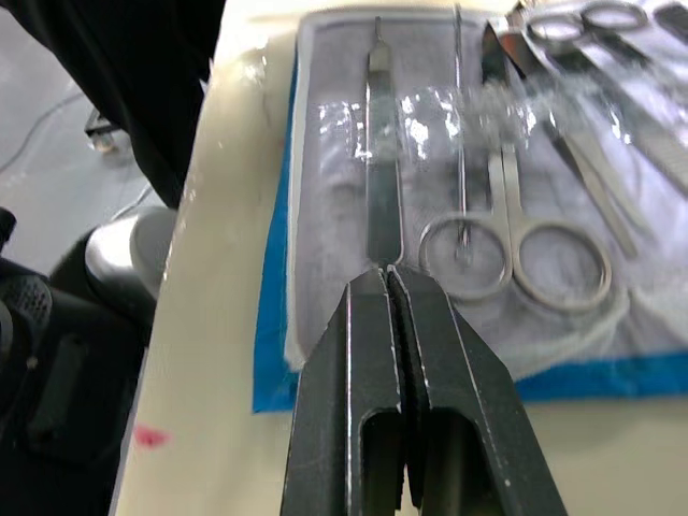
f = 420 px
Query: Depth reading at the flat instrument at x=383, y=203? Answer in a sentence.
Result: The distance from the camera to the flat instrument at x=383, y=203 is 0.12 meters.
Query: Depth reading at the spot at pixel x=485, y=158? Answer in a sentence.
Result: The distance from the camera to the spot at pixel x=485, y=158 is 0.12 meters.
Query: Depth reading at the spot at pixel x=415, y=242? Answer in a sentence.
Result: The distance from the camera to the spot at pixel x=415, y=242 is 0.11 meters.
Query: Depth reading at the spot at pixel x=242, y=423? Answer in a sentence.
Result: The distance from the camera to the spot at pixel x=242, y=423 is 0.10 meters.
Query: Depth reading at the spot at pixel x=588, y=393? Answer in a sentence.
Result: The distance from the camera to the spot at pixel x=588, y=393 is 0.09 meters.
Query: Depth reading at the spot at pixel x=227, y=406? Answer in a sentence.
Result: The distance from the camera to the spot at pixel x=227, y=406 is 0.10 meters.
